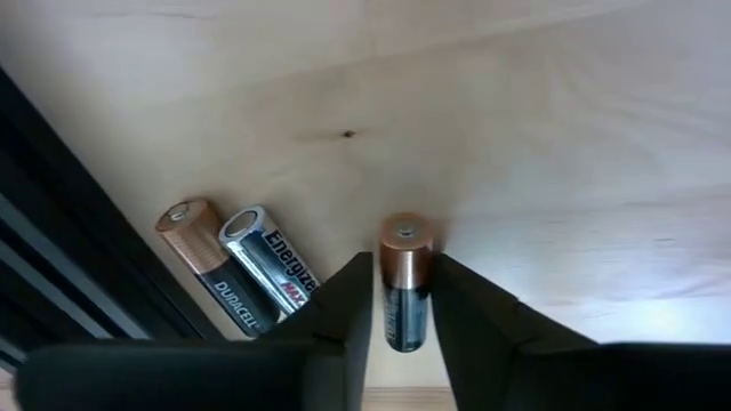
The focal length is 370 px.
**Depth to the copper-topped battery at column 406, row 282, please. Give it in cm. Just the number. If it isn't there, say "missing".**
9.6

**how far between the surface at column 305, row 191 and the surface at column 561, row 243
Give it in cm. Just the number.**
7.1

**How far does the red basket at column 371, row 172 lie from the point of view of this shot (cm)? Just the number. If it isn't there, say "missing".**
missing

